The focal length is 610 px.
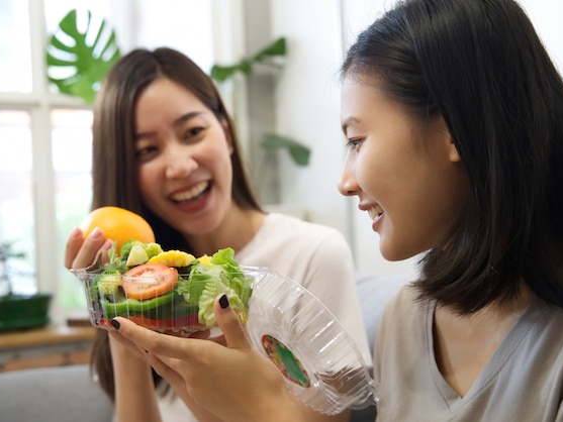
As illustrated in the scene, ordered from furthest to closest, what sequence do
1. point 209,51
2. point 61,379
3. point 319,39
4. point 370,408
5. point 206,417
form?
1. point 209,51
2. point 319,39
3. point 61,379
4. point 370,408
5. point 206,417

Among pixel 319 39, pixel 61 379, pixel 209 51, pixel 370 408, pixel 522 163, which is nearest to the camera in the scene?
pixel 522 163

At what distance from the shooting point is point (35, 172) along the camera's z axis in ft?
8.66

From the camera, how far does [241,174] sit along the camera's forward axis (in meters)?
1.46

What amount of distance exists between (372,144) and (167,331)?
14.4 inches

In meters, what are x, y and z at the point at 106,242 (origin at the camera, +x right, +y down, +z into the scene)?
(-0.28, 0.05, 0.98)

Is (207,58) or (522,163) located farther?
(207,58)

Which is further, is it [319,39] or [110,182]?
[319,39]

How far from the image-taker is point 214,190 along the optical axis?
4.26 feet

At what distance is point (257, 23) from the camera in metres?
2.80

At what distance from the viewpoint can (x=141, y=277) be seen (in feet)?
2.41

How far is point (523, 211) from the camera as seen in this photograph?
77 centimetres

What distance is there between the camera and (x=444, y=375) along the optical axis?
36.2 inches

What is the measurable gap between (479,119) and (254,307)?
1.31 feet

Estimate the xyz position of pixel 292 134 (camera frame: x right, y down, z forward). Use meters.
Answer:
(0.05, -0.33, 2.64)

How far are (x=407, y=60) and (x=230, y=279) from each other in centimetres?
37

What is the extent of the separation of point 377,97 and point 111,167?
0.65 m

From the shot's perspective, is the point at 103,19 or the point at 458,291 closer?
the point at 458,291

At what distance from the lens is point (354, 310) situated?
1227 mm

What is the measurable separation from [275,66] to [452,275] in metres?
2.01

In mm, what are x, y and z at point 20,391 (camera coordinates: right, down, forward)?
(-733, 507, 1711)

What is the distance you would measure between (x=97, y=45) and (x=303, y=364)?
2.05 m

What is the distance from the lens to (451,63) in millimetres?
765
